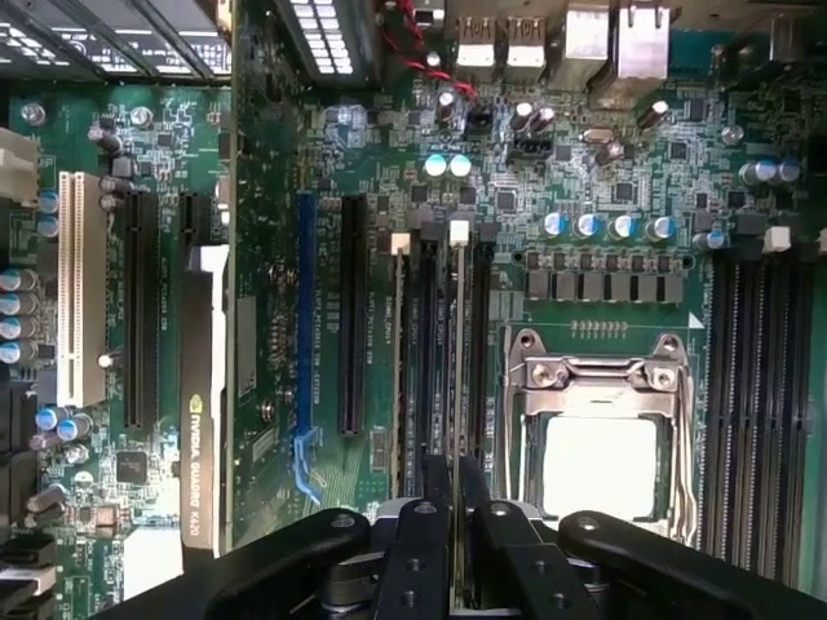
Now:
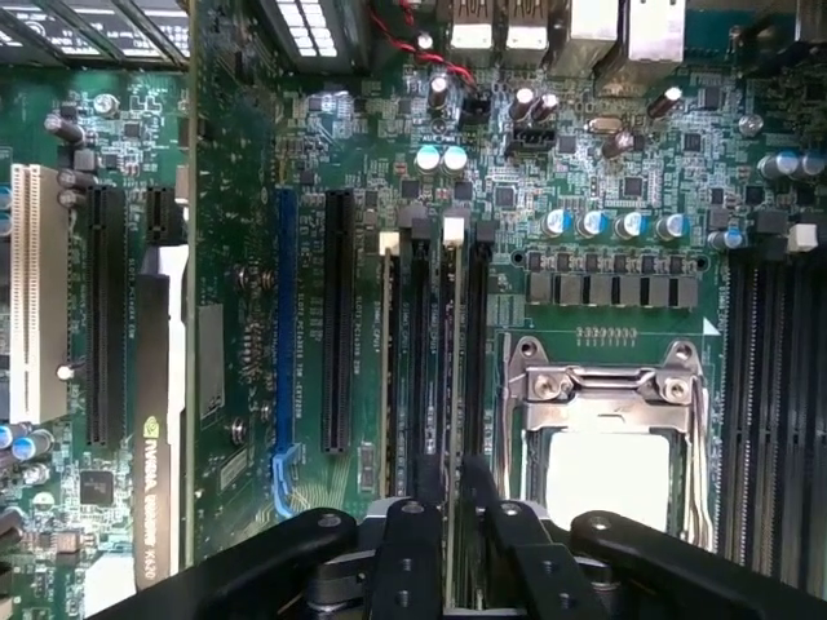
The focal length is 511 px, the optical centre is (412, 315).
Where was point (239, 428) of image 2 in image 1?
[268, 408]
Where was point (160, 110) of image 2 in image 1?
[190, 121]
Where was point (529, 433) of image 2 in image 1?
[527, 417]
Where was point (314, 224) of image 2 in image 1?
[331, 225]
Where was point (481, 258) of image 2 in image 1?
[484, 258]
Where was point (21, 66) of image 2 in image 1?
[64, 82]
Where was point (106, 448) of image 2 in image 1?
[141, 431]
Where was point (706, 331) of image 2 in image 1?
[691, 324]
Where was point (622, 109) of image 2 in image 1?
[614, 120]
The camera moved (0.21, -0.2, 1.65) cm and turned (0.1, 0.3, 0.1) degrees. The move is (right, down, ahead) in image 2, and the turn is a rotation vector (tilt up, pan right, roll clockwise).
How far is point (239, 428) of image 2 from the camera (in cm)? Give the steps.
In image 1: (268, 408)
Lens distortion: small
Without the rotation = (268, 408) rotated by (-0.1, -0.3, -0.1) degrees = (265, 409)
Shift in x = 265 - 239 = 26 px
Pixels from centre = 265 - 412 = -147 px
Depth = (focal length * move right - pixels from centre * move ahead) / shift = (511 * 0.21 - (-147) * 1.65) / 26 = (107.31 - (-242.55)) / 26 = 349.86 / 26 = 13.5 cm
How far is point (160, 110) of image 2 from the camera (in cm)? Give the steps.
In image 1: (190, 121)
Lens distortion: small
Without the rotation = (190, 121) rotated by (-0.1, -0.3, -0.1) degrees = (187, 122)
Shift in x = 187 - 160 = 27 px
Pixels from centre = 187 - 412 = -225 px
Depth = (focal length * move right - pixels from centre * move ahead) / shift = (511 * 0.21 - (-225) * 1.65) / 27 = (107.31 - (-371.25)) / 27 = 478.56 / 27 = 17.7 cm
